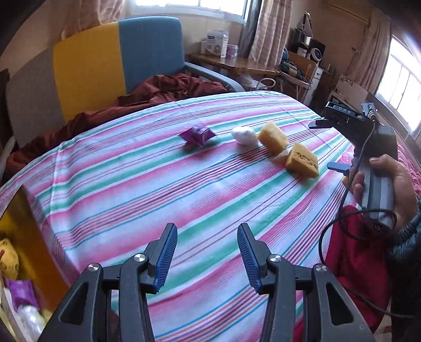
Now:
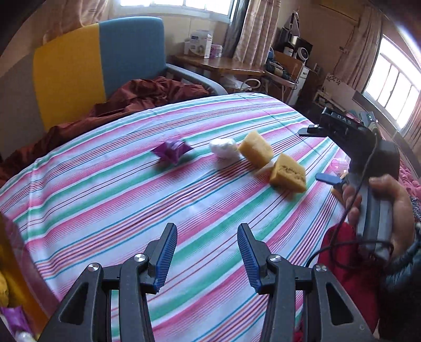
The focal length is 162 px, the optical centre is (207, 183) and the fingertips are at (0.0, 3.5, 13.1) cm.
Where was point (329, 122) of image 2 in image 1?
[333, 114]
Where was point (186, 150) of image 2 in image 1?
[210, 135]
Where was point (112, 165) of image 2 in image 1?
[141, 146]
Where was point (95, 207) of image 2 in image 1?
[125, 181]
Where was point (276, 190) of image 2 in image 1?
[291, 174]
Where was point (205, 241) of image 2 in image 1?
[229, 212]
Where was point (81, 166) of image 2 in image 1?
[110, 147]
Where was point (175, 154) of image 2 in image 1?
[201, 138]
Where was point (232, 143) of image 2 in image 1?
[251, 131]
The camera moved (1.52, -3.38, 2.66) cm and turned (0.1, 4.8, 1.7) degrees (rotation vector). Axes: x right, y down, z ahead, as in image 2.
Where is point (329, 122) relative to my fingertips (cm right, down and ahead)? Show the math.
Match in image 1: (333, 114)
Lens distortion: too large to triangulate
Depth ≈ 15.6 cm
Right of the camera ≈ 16.1 cm
Down from the camera ≈ -8.0 cm
From the fingertips = (right, down, depth) - fingertips = (16.1, -8.0, 15.6) - (0.0, 3.5, 13.1) = (16.1, -11.5, 2.5) cm
Between the fingers? no
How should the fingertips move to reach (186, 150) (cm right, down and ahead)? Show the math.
Match in image 1: (210, 135)
Lens distortion: small
Corrected for the turn = (210, 135) rotated by (-0.1, -4.8, -1.7) degrees = (195, 135)
Shift in y = 135 - 150 = -15 px
Pixels from centre = 135 - 183 = -48 px
Depth = (focal length * move down - pixels from centre * move ahead) / shift = (162 * (-3.38) - (-48) * 2.66) / (-15) = (-547.56 - (-127.68)) / (-15) = -419.88 / (-15) = 28.0 cm
Right of the camera ≈ -3.7 cm
Down from the camera ≈ -5.9 cm
From the fingertips = (right, down, depth) - fingertips = (-3.7, -5.9, 28.0) - (0.0, 3.5, 13.1) = (-3.7, -9.4, 14.9) cm
Between the fingers? no
